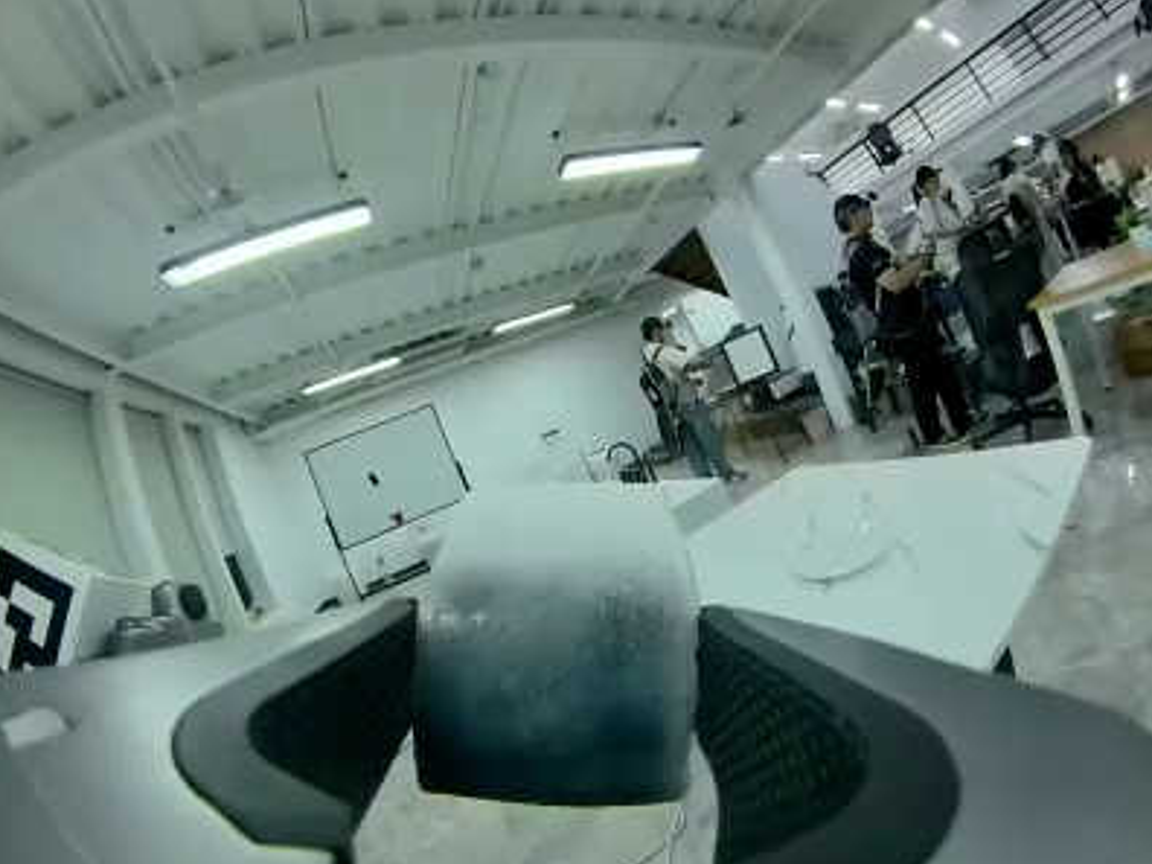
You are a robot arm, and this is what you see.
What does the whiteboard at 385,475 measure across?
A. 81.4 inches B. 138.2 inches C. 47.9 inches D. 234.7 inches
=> C. 47.9 inches
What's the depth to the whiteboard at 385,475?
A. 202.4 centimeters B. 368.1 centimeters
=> B. 368.1 centimeters
